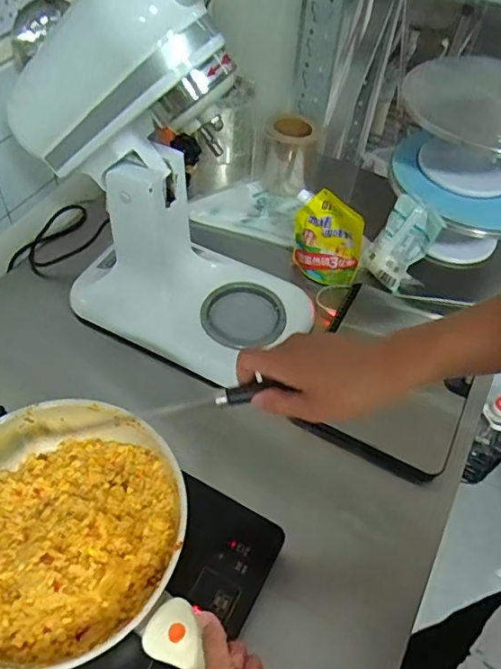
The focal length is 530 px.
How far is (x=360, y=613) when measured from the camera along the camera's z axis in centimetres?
82.8

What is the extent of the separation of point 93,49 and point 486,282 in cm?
111.5

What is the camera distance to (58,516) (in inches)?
22.81

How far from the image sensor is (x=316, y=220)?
885 mm

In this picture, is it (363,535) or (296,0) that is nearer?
(363,535)

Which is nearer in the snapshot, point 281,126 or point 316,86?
point 281,126

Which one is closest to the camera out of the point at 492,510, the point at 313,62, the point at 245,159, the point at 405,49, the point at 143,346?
the point at 143,346

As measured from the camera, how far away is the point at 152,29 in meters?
0.540

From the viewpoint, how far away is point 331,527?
0.869 m

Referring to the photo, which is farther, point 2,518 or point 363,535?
point 363,535

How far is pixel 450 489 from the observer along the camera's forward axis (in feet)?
2.712

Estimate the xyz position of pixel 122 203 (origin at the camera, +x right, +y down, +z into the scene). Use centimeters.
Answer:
(-17.5, -17.9, 72.5)

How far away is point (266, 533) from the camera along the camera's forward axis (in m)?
0.620

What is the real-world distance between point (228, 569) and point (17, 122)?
62.1 centimetres

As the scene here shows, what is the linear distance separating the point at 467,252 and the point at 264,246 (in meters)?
0.370

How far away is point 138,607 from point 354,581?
16.71 inches

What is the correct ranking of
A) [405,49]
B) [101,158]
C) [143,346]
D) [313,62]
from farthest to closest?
[405,49] > [313,62] > [143,346] > [101,158]

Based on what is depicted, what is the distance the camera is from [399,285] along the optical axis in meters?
0.914

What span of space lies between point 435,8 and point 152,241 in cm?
174.8

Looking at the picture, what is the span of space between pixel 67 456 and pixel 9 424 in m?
0.076

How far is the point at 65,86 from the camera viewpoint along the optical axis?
63.4 cm

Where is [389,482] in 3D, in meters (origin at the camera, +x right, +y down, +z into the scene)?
(0.222, 0.234, 0.853)

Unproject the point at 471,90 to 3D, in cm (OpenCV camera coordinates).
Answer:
(36.9, -40.6, 88.1)
